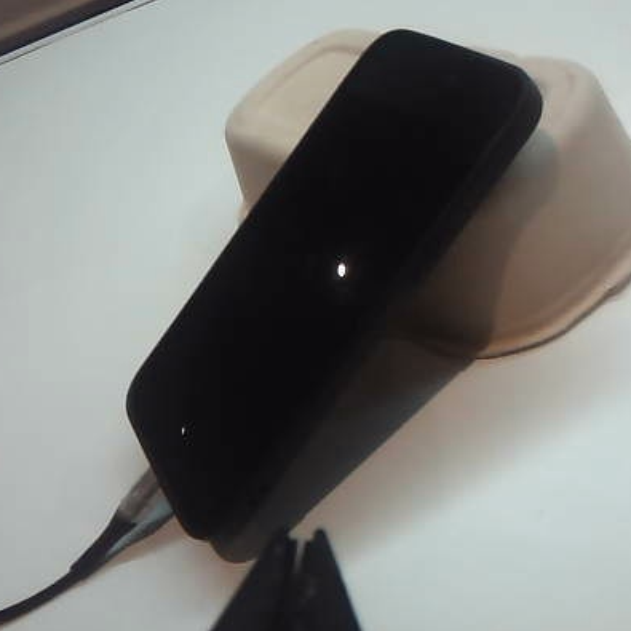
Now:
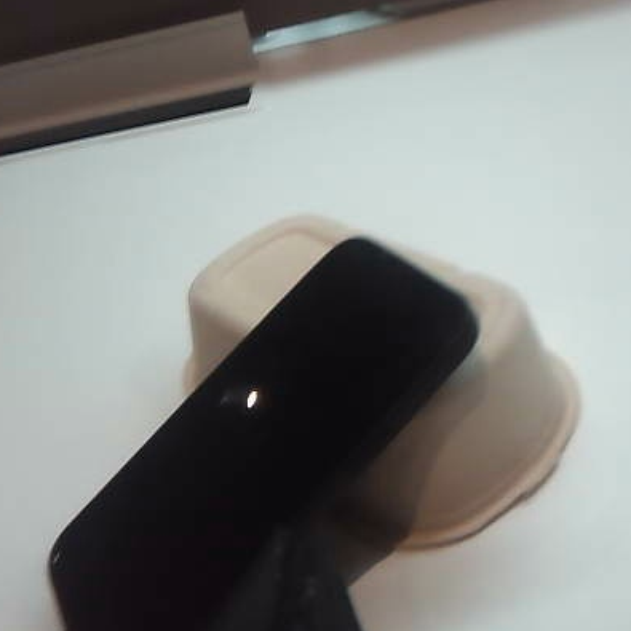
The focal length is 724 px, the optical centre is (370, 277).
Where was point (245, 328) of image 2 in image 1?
[284, 153]
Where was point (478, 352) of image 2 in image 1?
[544, 136]
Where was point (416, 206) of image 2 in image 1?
[466, 12]
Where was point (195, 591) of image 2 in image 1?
[267, 415]
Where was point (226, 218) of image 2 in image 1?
[264, 61]
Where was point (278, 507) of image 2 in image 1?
[340, 322]
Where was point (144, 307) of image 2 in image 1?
[192, 163]
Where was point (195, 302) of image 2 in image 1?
[233, 140]
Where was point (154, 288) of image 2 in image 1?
[199, 143]
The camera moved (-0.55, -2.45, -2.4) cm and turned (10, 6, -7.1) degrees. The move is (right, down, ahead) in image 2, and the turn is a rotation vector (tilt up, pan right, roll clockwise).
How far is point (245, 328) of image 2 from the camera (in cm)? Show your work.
Same point in image 1: (284, 153)
Lens distortion: small
Corrected for the turn = (284, 153) rotated by (-10, -6, 7.1) degrees = (216, 265)
Disparity in y = 265 - 328 = -63 px
Pixels from centre = 265 - 277 = -12 px
Depth = (focal length * move down - pixels from centre * move ahead) / disparity = (724 * (-2.45) - (-12) * (-2.4)) / (-63) = (-1773.8 - 28.8) / (-63) = -1802.6 / (-63) = 28.6 cm
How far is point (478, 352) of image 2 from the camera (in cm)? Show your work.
Same point in image 1: (544, 136)
Lens distortion: small
Corrected for the turn = (544, 136) rotated by (-10, -6, 7.1) degrees = (471, 282)
Disparity in y = 282 - 352 = -70 px
Pixels from centre = 282 - 277 = 5 px
Depth = (focal length * move down - pixels from centre * move ahead) / disparity = (724 * (-2.45) - 5 * (-2.4)) / (-70) = (-1773.8 - (-12)) / (-70) = -1761.8 / (-70) = 25.2 cm
